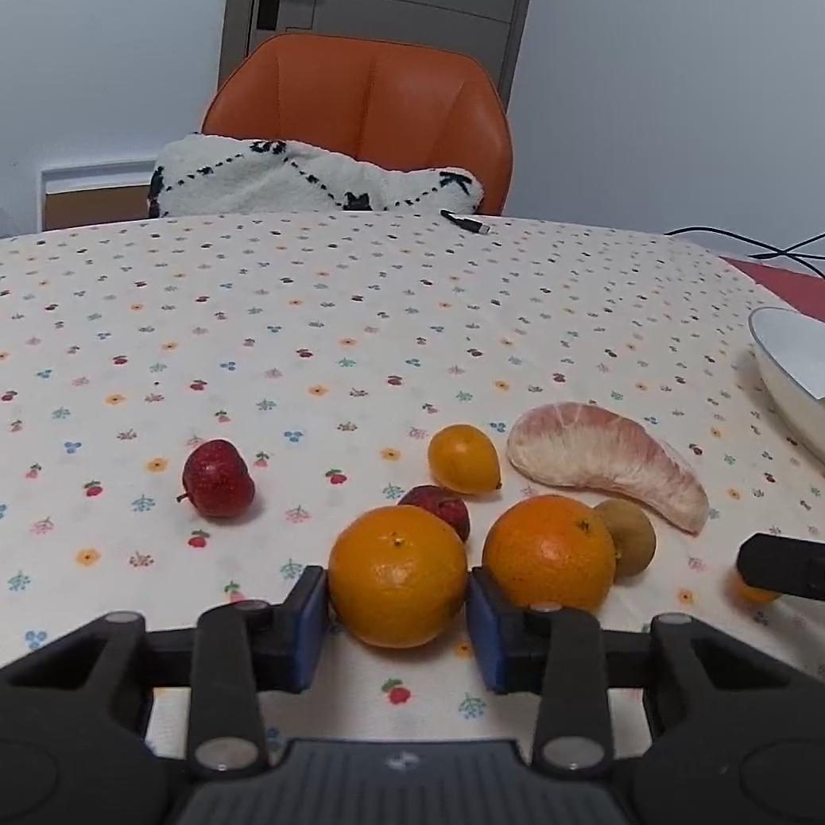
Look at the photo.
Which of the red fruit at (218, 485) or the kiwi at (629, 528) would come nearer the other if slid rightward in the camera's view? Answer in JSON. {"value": "the red fruit"}
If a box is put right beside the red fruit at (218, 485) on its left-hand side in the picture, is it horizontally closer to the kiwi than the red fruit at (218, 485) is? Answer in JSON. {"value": "no"}
